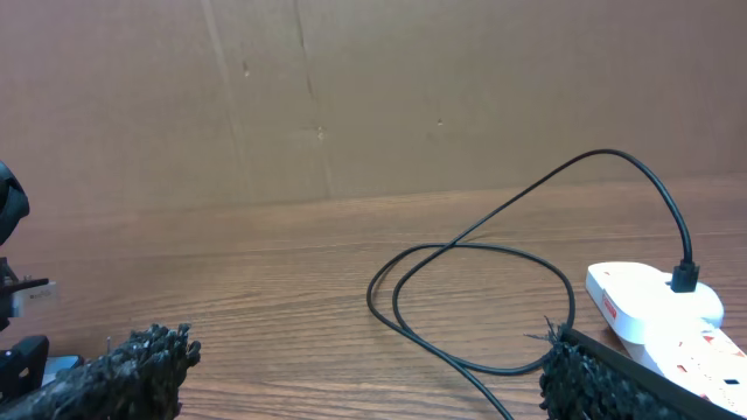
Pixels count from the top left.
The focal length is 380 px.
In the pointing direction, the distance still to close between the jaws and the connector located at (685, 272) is 0.168 meters.
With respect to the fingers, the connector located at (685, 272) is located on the right.
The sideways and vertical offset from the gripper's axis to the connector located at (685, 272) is 0.238 meters right and 0.091 meters down.
